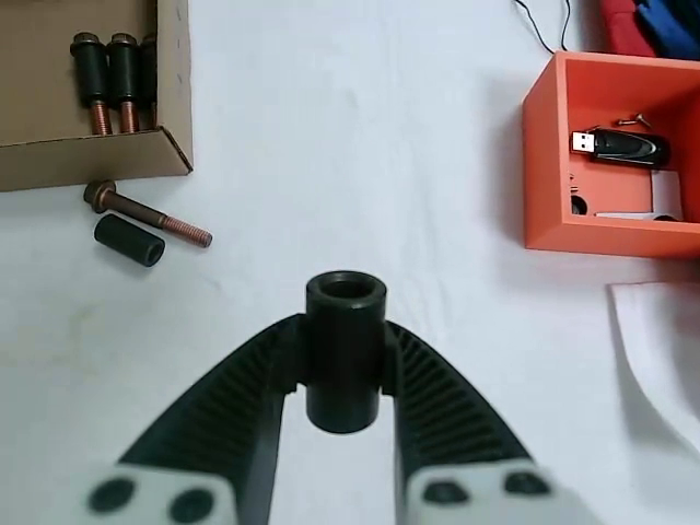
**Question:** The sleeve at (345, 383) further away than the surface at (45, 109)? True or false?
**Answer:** false

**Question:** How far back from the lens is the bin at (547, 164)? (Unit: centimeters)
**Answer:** 27.5

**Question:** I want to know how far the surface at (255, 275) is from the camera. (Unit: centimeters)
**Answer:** 28.9

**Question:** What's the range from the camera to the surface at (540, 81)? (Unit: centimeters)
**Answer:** 29.5

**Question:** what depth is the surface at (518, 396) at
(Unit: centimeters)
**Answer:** 27.6

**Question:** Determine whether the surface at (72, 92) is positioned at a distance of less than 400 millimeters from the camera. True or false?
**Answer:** true

